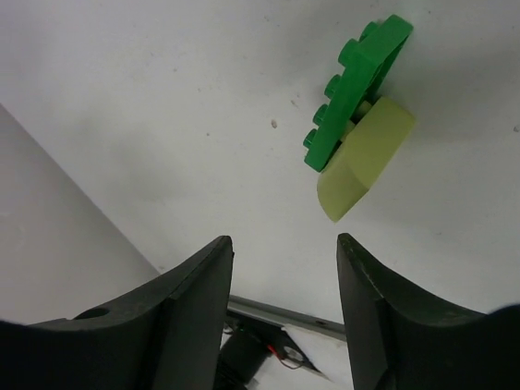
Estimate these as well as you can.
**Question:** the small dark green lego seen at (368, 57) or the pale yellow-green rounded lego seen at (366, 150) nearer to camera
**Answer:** That's the small dark green lego.

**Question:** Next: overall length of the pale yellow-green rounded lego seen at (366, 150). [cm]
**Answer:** It's 5 cm long.

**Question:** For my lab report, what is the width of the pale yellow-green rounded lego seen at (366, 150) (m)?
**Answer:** It's about 0.02 m across.

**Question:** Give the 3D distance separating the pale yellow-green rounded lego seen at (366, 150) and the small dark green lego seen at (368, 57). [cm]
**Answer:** Just about 4 cm.

